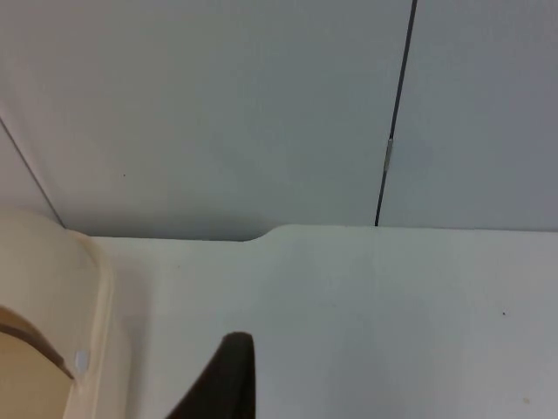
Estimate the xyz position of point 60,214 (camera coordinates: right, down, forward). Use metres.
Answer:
(-0.269, -0.013, 0.662)

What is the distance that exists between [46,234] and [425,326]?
0.369 meters

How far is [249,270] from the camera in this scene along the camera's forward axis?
60.0 cm

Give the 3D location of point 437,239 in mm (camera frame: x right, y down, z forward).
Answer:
(185, 17, 619)

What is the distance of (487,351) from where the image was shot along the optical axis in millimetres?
529

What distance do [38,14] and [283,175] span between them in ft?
0.892

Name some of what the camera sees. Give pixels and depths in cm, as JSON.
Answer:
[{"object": "grey partition wall", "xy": [218, 113], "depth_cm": 51.2}]

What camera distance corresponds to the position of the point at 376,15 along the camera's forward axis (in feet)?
1.375

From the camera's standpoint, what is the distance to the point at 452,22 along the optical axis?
0.420m

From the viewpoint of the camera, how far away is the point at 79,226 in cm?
67.9

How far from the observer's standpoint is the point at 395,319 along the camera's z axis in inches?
21.82

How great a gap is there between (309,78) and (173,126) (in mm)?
147

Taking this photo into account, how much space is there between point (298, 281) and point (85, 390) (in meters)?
0.264

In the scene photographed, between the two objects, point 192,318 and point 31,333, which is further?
point 192,318

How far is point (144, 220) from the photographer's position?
0.659 metres

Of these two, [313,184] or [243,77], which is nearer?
[243,77]

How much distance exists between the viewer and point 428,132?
1.681ft

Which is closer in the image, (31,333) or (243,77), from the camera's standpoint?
(31,333)
